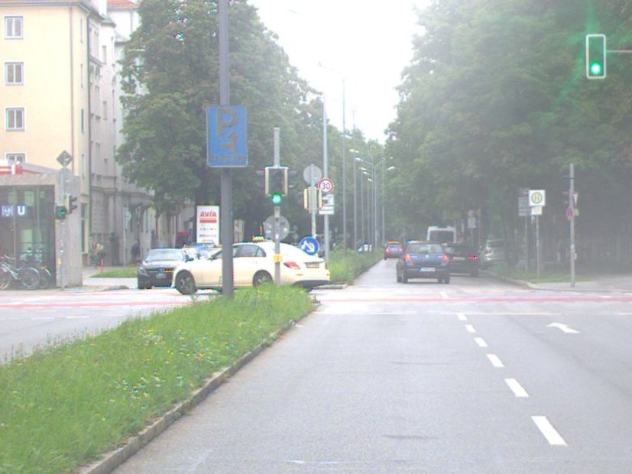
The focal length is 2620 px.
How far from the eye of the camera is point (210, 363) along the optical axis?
80.2 feet

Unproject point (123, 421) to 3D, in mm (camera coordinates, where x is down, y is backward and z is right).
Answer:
(1213, -17392, -1272)

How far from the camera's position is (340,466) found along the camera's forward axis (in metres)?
17.4

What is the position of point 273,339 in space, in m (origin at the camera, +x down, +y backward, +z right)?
(1.28, -32.94, -0.52)

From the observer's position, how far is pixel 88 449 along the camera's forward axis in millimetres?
15355

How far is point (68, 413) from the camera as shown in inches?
646

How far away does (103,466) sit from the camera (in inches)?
623

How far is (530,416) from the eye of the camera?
2202 centimetres

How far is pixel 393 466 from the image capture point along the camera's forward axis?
1728 centimetres

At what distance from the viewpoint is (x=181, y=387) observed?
21.3 meters

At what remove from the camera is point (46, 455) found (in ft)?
46.3
